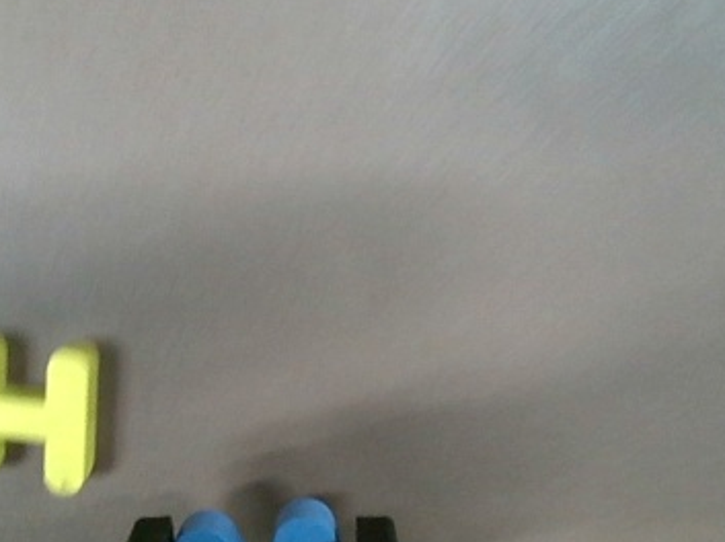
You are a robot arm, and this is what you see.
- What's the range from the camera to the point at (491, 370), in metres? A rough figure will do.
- 0.17 metres
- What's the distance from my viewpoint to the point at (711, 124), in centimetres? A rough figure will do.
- 16 centimetres
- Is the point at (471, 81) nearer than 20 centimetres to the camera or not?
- yes
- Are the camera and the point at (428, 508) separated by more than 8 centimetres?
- yes
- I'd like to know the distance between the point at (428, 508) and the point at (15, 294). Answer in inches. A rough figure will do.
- 4 inches
